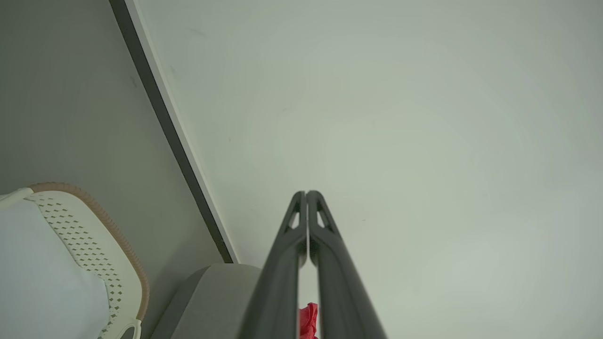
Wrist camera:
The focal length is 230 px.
The spot at (x=507, y=39) or the spot at (x=182, y=192), which one's closer?
=> the spot at (x=507, y=39)
Could you figure out which of the spot at (x=220, y=227) and the spot at (x=109, y=323) is farther away?
=> the spot at (x=220, y=227)
is the camera less than 40 cm away from the spot at (x=558, y=207)
Answer yes or no.
=> no
How far is the spot at (x=397, y=172) from the spot at (x=182, y=192)?
=> around 69.9 cm
What depth does the camera see the spot at (x=166, y=143) at?
=> around 69.8 cm
Let me know the depth of the spot at (x=397, y=172).
=> around 70.2 cm
